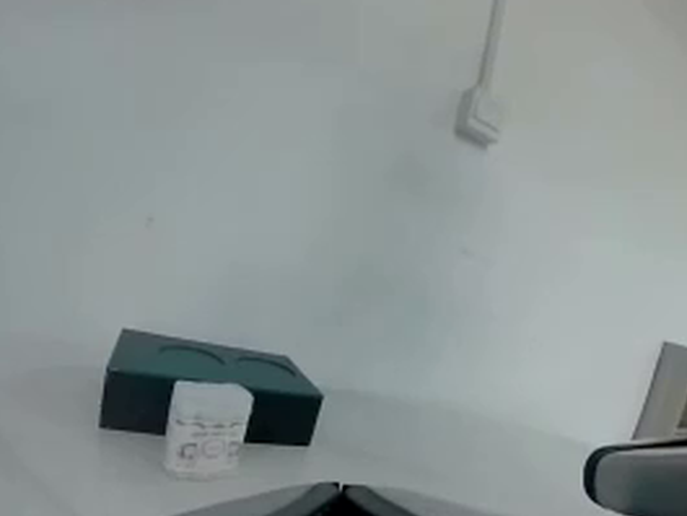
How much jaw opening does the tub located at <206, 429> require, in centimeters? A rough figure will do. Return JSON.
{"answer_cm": 7}

